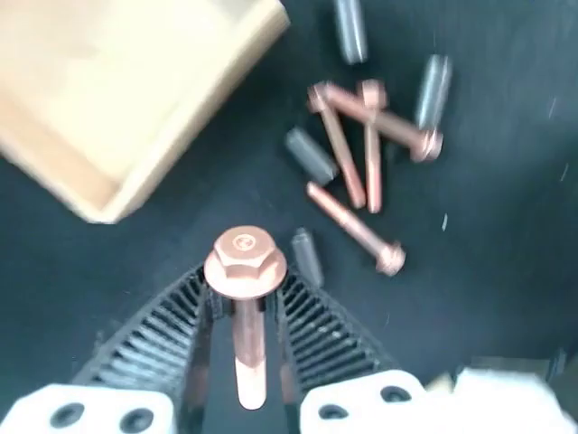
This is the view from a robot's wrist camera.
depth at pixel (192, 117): 21.3 cm
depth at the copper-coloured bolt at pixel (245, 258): 11.2 cm
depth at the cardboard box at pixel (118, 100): 26.0 cm
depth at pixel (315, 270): 27.1 cm
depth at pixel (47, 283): 31.0 cm
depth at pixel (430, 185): 24.9 cm
